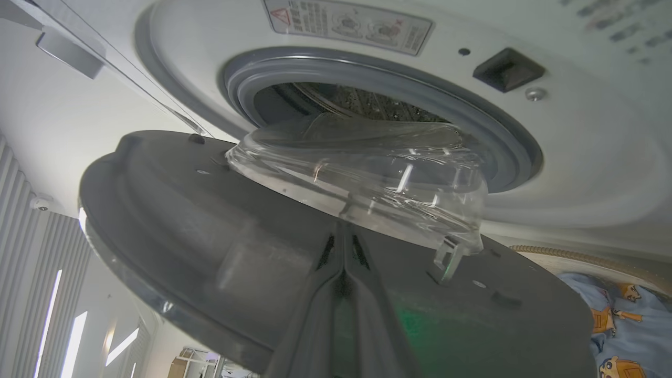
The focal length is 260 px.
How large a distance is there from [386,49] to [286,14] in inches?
2.10

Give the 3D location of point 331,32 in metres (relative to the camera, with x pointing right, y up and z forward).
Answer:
(-0.002, 0.090, 0.130)

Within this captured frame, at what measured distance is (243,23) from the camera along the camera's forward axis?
0.146m

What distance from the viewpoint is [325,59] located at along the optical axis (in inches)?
6.13

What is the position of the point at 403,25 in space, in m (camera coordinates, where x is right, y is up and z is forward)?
(0.030, 0.080, 0.111)

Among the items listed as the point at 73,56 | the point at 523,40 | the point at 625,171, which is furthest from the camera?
the point at 73,56

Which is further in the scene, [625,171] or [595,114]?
[625,171]

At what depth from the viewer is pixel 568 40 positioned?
0.084m

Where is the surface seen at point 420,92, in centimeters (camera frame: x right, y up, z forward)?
(5.1, 7.1, 15.5)

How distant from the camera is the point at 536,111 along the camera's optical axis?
135 mm

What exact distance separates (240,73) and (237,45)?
0.117ft

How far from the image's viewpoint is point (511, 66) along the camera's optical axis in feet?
0.362

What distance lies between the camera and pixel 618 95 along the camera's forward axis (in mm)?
101

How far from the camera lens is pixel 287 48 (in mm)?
159

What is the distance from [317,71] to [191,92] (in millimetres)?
207

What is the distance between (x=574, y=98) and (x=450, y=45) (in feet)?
0.207

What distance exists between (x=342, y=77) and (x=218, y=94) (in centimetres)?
17.7

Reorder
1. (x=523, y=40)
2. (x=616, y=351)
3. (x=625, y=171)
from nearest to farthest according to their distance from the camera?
1. (x=523, y=40)
2. (x=625, y=171)
3. (x=616, y=351)

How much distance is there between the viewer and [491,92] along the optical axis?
0.135 metres

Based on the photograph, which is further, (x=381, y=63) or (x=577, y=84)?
(x=381, y=63)

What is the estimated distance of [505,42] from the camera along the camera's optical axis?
0.325 ft

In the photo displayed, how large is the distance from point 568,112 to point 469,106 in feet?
0.159

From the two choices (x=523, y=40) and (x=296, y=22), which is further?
(x=296, y=22)
